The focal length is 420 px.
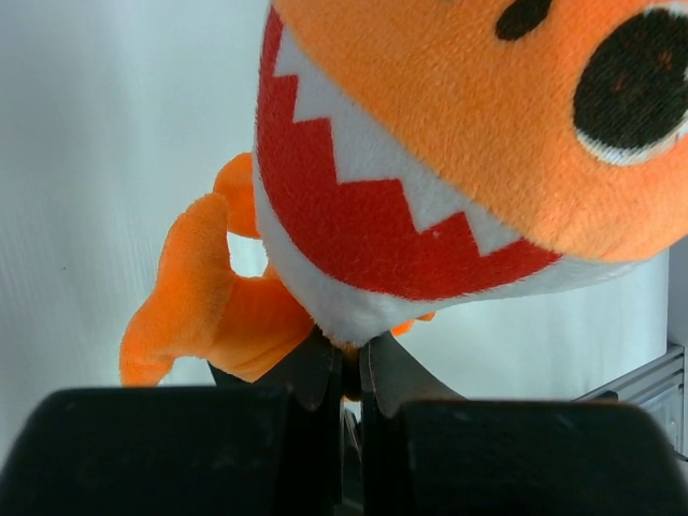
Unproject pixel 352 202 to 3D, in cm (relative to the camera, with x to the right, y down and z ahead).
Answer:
(0.0, -1.0, 7.7)

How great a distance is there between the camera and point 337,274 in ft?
0.283

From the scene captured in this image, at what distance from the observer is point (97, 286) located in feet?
1.018

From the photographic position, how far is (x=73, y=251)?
0.987ft

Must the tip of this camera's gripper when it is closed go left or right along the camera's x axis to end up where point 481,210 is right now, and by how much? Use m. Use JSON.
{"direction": "right", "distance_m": 0.021}

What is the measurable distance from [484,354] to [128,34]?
1.562ft

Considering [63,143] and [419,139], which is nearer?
[419,139]

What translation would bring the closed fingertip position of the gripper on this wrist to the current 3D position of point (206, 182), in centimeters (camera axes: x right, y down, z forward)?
(-11.6, -8.1, 18.9)

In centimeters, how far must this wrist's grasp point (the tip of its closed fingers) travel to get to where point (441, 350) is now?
35.3

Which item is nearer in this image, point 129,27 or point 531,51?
point 531,51

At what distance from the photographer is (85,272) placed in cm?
30.6

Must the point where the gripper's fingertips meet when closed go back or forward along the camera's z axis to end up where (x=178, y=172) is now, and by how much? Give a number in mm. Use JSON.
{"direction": "forward", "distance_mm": 179}

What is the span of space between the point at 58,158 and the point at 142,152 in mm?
54

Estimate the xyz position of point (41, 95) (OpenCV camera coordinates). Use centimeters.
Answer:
(-21.0, -11.1, 28.2)

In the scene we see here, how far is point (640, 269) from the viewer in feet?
2.141

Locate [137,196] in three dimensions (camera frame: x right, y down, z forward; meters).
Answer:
(-0.161, -0.047, 0.316)

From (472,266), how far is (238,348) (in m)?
0.081

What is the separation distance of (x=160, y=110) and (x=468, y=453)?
0.349 metres

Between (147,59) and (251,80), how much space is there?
78 mm

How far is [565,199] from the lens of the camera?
6.7cm

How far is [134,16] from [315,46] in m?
0.313

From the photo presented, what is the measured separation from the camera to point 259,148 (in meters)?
0.082

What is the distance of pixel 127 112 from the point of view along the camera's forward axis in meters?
0.307

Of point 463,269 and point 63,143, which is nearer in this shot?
point 463,269

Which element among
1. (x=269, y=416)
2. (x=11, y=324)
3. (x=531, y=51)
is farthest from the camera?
(x=11, y=324)

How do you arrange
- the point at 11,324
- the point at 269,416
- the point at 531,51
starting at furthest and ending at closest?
1. the point at 11,324
2. the point at 531,51
3. the point at 269,416

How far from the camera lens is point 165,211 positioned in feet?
1.071
